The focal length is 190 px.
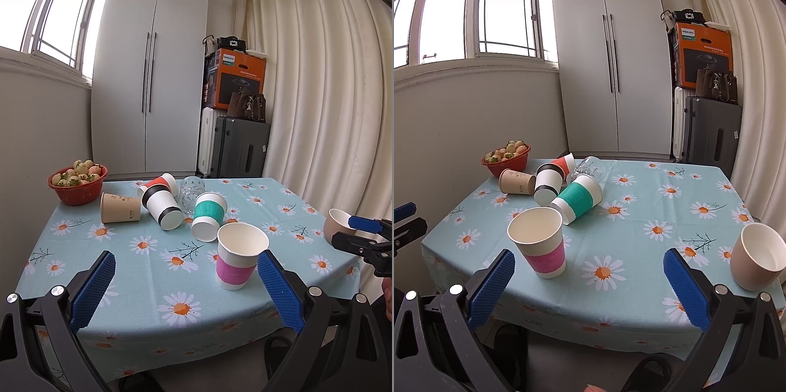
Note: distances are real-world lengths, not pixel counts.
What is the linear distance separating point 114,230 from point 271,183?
23.97 inches

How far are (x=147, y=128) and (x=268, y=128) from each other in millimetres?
1039

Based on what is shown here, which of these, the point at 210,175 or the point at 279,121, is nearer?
the point at 279,121

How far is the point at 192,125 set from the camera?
165.7 cm

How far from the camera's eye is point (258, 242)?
0.254m

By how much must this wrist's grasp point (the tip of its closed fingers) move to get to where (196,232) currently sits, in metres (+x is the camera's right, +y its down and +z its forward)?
(0.006, 0.032, 0.232)

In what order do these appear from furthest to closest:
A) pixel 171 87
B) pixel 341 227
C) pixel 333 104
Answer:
pixel 171 87 → pixel 333 104 → pixel 341 227

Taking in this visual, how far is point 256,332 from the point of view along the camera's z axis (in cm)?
30.8

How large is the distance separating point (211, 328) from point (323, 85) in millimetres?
1264

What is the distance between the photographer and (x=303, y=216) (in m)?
0.498

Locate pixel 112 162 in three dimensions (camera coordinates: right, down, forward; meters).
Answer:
(-0.778, -0.317, 1.601)

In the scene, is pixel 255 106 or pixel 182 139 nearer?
pixel 255 106

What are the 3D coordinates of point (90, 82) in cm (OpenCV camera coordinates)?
(-91.6, -102.3, 122.9)

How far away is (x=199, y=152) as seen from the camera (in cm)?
180.2

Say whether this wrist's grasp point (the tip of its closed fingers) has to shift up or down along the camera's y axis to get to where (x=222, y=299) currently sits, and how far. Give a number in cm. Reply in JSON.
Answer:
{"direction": "down", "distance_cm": 11.7}

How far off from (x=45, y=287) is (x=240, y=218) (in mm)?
454

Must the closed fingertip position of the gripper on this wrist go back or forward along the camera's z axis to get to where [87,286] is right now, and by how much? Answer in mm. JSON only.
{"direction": "back", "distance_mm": 61}

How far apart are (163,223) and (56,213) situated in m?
0.303

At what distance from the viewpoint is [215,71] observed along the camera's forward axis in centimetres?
127.7

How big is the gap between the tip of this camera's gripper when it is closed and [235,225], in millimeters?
163

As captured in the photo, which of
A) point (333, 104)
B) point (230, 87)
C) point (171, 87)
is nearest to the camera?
point (333, 104)

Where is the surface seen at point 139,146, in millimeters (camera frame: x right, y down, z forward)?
(-515, -459, 1608)

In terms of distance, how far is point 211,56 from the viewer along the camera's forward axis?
1297mm

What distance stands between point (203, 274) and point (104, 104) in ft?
5.294

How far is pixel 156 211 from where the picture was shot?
0.382 metres

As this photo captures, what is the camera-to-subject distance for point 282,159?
1279 mm

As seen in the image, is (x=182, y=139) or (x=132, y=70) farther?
(x=182, y=139)
